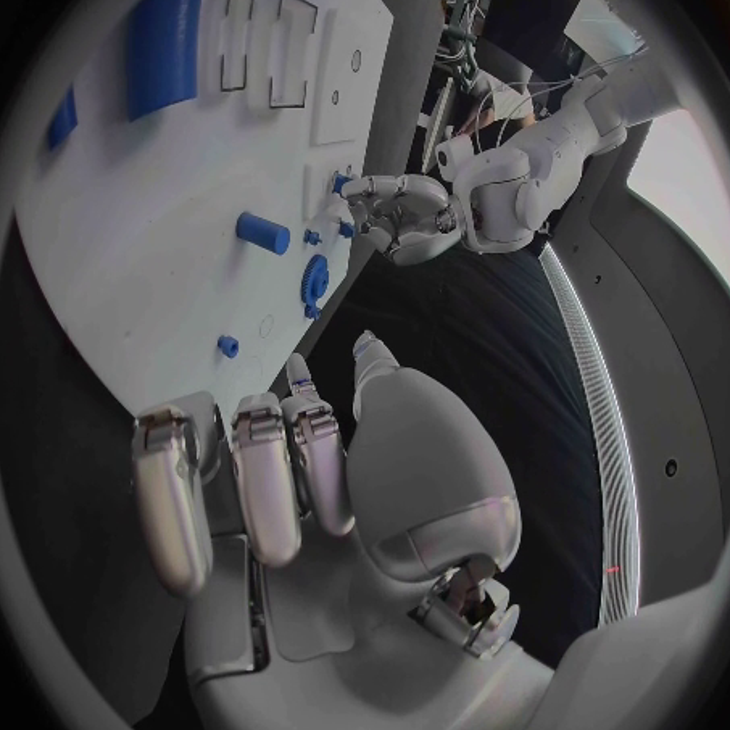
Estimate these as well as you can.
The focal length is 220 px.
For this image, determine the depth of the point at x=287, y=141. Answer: I'd say 13.9 centimeters.
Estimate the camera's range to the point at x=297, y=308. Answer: Depth: 29.3 centimeters.
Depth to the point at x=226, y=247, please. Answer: Close to 12.3 centimeters.
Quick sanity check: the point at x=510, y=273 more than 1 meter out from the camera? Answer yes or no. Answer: yes
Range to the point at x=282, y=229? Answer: That's 12.4 centimeters.
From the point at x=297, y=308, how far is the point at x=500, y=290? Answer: Roughly 155.8 centimeters.
